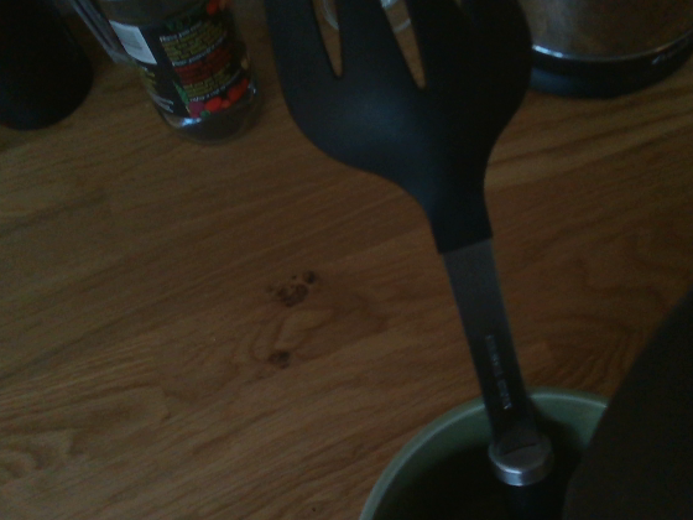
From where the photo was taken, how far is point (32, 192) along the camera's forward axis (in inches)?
18.67

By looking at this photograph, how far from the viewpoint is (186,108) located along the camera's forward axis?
0.436 m

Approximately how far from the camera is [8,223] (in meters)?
0.467

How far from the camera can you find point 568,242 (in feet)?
1.416

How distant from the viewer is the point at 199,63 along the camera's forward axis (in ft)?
1.330

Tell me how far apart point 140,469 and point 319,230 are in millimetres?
165

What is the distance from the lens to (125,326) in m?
0.432

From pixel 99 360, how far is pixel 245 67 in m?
0.186

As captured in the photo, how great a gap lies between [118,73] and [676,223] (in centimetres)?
36.4

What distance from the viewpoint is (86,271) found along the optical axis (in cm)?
44.9

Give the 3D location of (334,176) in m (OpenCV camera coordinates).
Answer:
(-0.007, -0.051, 0.461)

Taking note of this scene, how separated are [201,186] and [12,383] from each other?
0.154 m

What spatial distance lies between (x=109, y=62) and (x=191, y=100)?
0.371ft

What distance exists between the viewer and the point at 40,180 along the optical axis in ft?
1.567

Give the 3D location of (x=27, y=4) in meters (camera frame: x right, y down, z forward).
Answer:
(-0.175, -0.140, 0.420)

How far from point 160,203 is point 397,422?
19.7 centimetres

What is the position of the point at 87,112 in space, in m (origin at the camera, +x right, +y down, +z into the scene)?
(-0.168, -0.096, 0.495)

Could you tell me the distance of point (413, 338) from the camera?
0.417 metres
